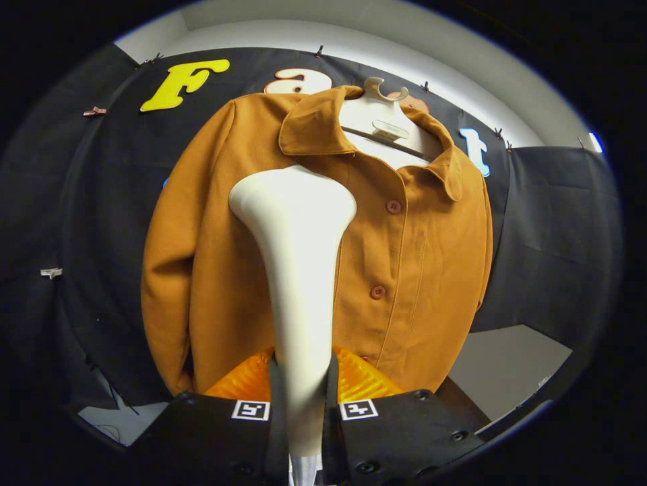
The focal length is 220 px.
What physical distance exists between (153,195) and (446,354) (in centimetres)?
83.1

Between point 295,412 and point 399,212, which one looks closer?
point 295,412

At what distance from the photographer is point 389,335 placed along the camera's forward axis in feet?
0.718

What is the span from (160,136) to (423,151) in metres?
0.736

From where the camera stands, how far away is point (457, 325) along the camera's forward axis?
0.794ft

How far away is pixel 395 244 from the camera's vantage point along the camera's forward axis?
0.717 feet

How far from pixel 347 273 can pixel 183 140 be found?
26.44 inches

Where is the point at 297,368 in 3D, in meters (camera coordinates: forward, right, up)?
(0.097, -0.012, -0.074)

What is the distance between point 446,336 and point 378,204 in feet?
0.718

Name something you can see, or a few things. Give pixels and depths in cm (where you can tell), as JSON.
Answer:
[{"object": "brown jacket", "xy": [341, 270], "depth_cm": 20.9}, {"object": "white hanger", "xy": [385, 121]}, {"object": "garment steamer", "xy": [297, 270]}]

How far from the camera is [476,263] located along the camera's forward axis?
0.822ft

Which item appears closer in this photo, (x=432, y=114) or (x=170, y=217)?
(x=170, y=217)

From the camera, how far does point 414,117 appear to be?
25.8 cm

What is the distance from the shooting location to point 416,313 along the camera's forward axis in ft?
0.744

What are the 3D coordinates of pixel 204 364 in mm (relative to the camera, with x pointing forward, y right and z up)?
(175, -124, -148)

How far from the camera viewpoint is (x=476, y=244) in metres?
0.252

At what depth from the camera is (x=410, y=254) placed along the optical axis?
224mm

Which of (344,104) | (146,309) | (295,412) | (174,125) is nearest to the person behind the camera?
(295,412)
